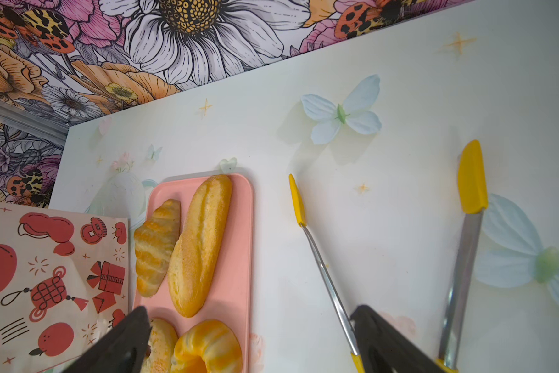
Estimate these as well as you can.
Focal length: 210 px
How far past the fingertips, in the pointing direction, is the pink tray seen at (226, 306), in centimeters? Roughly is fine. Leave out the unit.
14

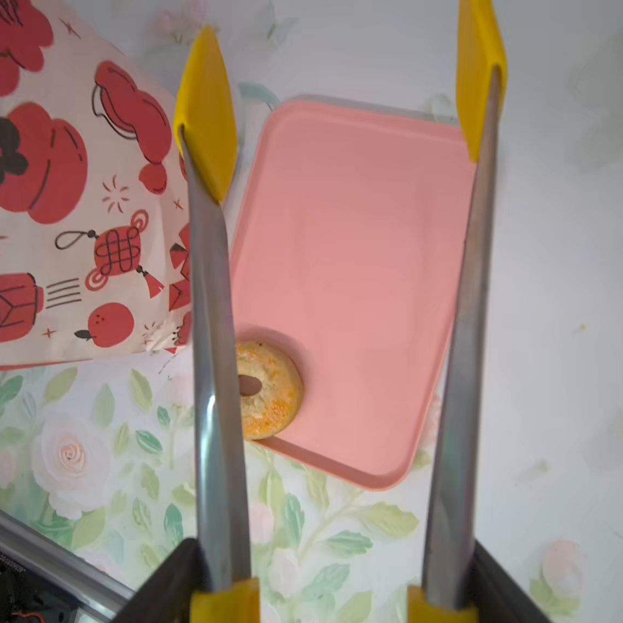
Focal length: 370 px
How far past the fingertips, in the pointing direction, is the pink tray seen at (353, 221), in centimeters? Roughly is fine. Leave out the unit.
29

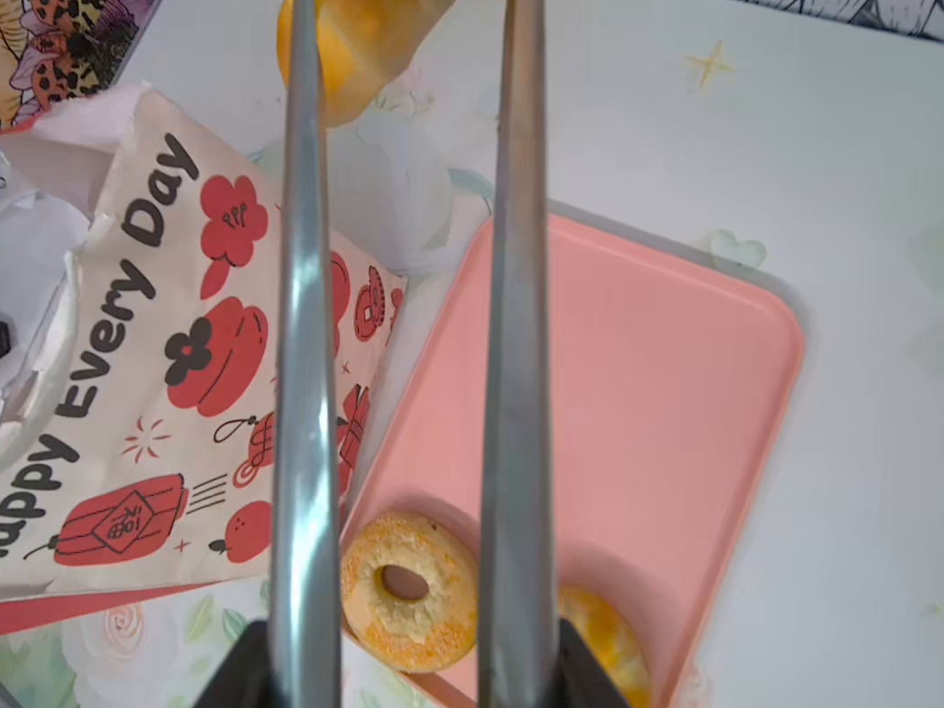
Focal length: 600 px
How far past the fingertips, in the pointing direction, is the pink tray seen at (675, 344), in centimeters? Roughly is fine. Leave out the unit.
27

